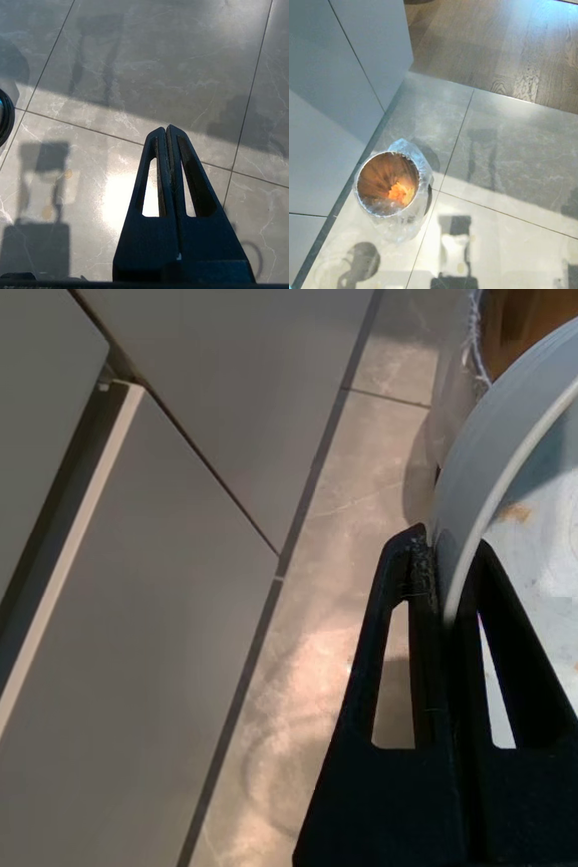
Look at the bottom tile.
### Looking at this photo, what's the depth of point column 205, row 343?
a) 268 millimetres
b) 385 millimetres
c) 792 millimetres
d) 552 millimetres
b

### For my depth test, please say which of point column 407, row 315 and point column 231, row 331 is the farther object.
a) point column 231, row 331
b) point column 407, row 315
b

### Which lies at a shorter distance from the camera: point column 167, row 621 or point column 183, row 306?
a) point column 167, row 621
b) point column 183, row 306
b

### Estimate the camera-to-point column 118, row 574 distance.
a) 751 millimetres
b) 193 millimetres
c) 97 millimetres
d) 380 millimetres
d

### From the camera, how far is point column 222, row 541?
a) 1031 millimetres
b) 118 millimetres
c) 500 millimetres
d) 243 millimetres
c

